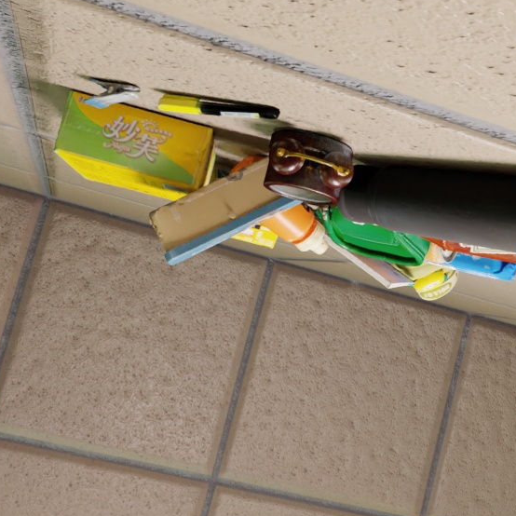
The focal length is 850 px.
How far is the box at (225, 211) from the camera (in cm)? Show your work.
Edge pixels: (168, 263), (299, 200)
True size ≈ 15.4 cm
Size in the image = sqrt((299 - 168)^2 + (263 - 200)^2) = 145 px
Distance = focal length * true size / size in the image = 850 * 15.4 / 145 = 90.3 cm
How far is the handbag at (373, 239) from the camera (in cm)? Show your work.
Edge pixels: (318, 215), (426, 255)
True size ≈ 14.1 cm
Size in the image = sqrt((426 - 318)^2 + (255 - 215)^2) = 115 px
Distance = focal length * true size / size in the image = 850 * 14.1 / 115 = 104.2 cm
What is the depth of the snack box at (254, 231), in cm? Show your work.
Edge pixels: (251, 156), (271, 249)
True size ≈ 12.2 cm
Size in the image = sqrt((271 - 251)^2 + (249 - 156)^2) = 95 px
Distance = focal length * true size / size in the image = 850 * 12.2 / 95 = 109.2 cm
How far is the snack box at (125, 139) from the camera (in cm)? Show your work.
Edge pixels: (57, 131), (213, 171)
True size ≈ 18.5 cm
Size in the image = sqrt((213 - 57)^2 + (171 - 131)^2) = 161 px
Distance = focal length * true size / size in the image = 850 * 18.5 / 161 = 97.7 cm
